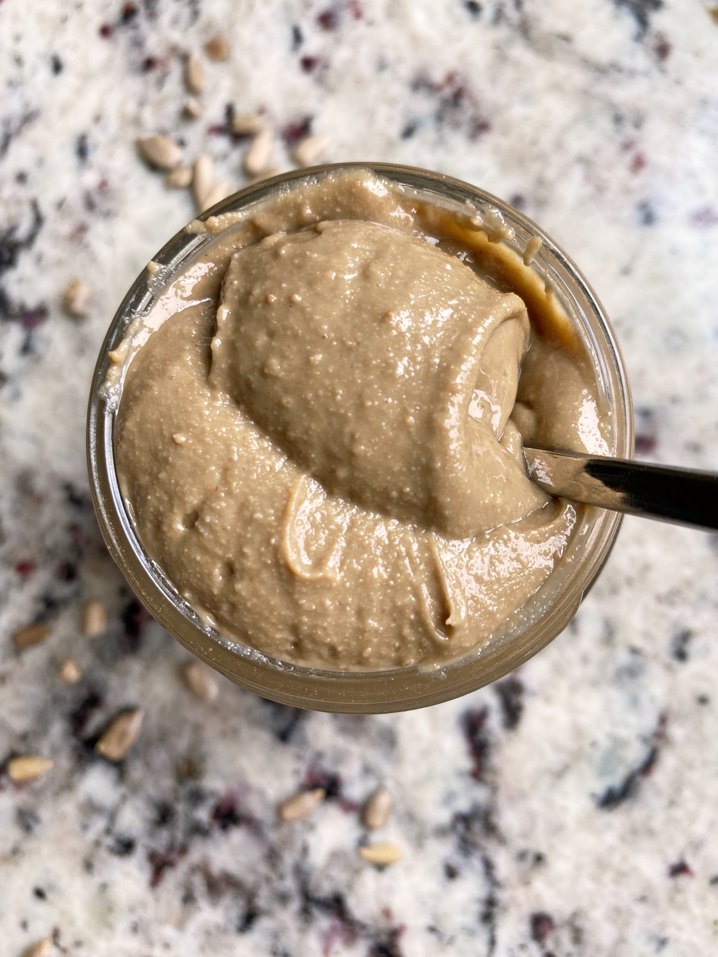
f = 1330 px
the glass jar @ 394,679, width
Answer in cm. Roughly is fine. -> 8 cm
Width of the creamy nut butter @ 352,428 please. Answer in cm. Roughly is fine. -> 7 cm
